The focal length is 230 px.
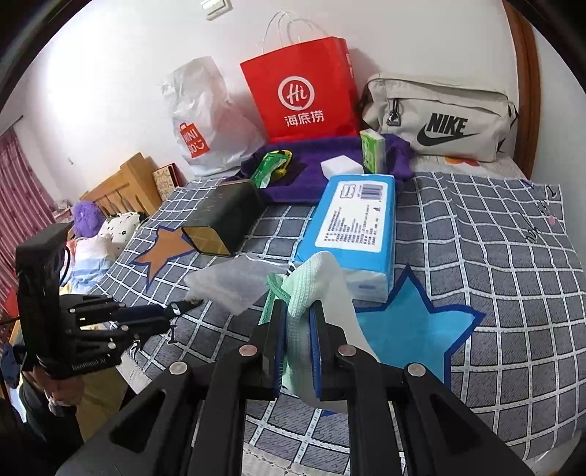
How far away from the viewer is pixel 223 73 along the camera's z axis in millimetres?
497

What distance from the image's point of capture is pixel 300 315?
113mm

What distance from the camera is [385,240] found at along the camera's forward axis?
199 millimetres

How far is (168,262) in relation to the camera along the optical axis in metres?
0.363

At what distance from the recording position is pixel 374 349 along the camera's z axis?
0.183 m

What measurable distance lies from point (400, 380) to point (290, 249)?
25.1 cm

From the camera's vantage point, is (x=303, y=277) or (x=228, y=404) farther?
(x=303, y=277)

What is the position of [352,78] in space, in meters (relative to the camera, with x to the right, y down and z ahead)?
(0.125, -0.394, 0.398)

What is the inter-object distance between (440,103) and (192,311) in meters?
0.569

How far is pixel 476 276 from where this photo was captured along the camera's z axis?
0.186 metres

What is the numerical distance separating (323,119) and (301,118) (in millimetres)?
52

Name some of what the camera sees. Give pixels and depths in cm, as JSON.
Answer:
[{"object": "white glove", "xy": [322, 289], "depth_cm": 12.1}, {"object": "Miniso bag", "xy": [201, 121], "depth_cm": 44.1}, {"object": "Nike bag", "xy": [440, 121], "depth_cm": 33.0}, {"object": "red paper bag", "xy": [300, 95], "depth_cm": 41.6}]

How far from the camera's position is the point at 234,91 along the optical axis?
1.768ft

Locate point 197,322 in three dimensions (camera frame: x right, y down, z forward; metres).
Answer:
(-0.127, 0.093, 0.257)

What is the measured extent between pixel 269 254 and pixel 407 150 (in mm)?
323

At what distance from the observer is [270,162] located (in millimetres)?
435

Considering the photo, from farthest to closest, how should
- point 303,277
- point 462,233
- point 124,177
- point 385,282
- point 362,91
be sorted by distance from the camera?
1. point 124,177
2. point 362,91
3. point 462,233
4. point 385,282
5. point 303,277

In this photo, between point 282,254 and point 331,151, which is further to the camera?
point 331,151
